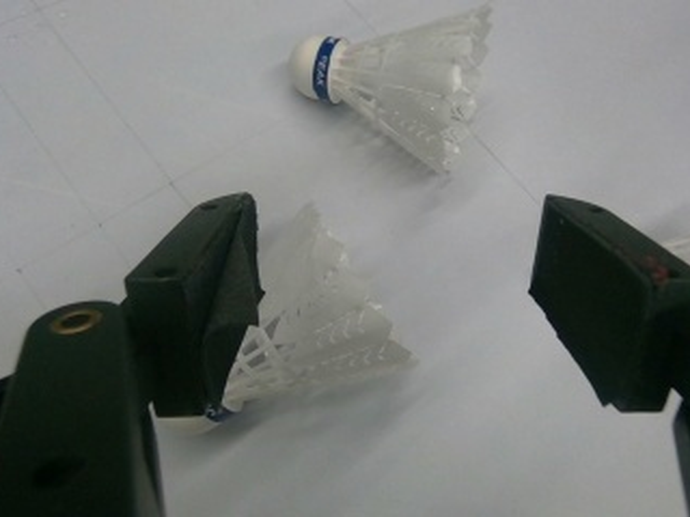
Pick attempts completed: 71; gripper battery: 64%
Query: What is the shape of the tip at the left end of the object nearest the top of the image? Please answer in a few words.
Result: Rounded, like a dome
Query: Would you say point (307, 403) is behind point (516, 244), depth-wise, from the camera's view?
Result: No.
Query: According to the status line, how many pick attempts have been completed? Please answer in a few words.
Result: 71 pick attempts
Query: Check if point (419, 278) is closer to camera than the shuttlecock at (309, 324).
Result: No.
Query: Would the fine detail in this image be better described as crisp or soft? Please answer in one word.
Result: Soft
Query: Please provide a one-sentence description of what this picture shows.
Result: White shuttlecocks with blue bands lie on a pale surface marked with thin lines, with the dark jaws of a gripper in the foreground.
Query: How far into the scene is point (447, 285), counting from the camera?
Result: 19cm.
